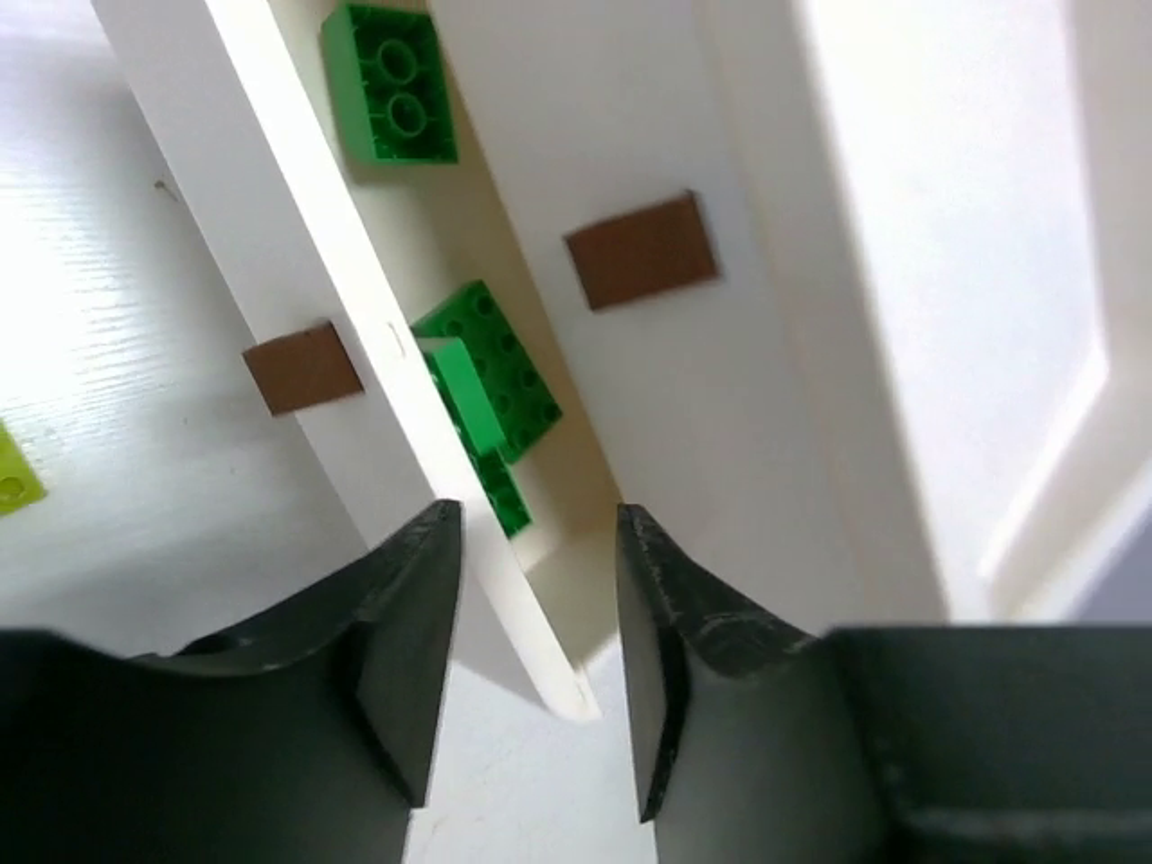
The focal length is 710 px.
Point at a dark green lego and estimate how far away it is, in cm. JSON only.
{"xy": [470, 319], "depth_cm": 25.3}
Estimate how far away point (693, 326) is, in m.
0.171
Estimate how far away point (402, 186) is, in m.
0.245
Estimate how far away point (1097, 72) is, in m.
0.235
